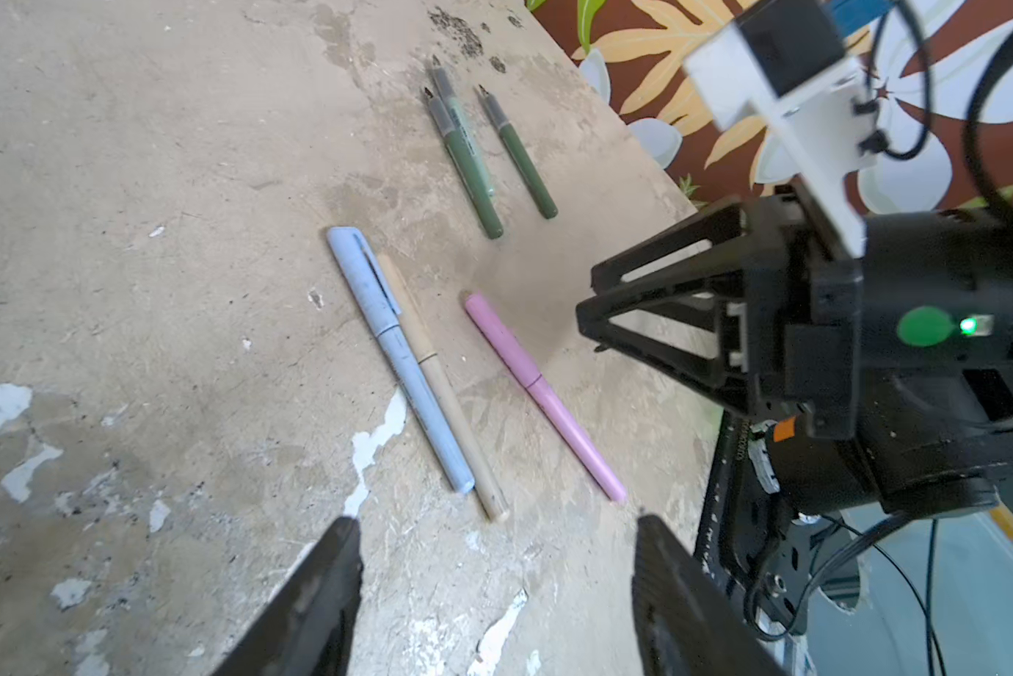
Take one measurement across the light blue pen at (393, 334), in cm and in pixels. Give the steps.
Actual size ≈ 13.6 cm
Edge pixels: (340, 227), (470, 491)
Size in the image = sqrt((470 - 340)^2 + (491 - 227)^2) = 294 px
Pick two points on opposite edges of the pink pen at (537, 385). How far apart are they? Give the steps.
Actual size ≈ 14.2 cm
Edge pixels: (470, 295), (622, 501)
Size in the image = sqrt((622 - 470)^2 + (501 - 295)^2) = 256 px
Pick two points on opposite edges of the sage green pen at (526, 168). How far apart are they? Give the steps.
Actual size ≈ 12.1 cm
Edge pixels: (482, 86), (552, 217)
Size in the image = sqrt((552 - 482)^2 + (217 - 86)^2) = 149 px
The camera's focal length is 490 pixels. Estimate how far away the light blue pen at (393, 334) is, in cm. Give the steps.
Distance = focal length * actual size / size in the image = 490 * 13.6 / 294 = 22.7 cm
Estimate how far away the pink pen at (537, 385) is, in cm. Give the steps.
Distance = focal length * actual size / size in the image = 490 * 14.2 / 256 = 27.2 cm
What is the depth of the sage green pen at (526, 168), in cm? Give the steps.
Distance = focal length * actual size / size in the image = 490 * 12.1 / 149 = 39.8 cm
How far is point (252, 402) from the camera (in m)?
0.202
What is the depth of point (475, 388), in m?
0.269
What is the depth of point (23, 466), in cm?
15.5
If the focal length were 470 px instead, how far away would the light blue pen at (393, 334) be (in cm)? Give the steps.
Distance = focal length * actual size / size in the image = 470 * 13.6 / 294 = 21.7 cm
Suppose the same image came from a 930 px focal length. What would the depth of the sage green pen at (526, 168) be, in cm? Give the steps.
Distance = focal length * actual size / size in the image = 930 * 12.1 / 149 = 75.5 cm
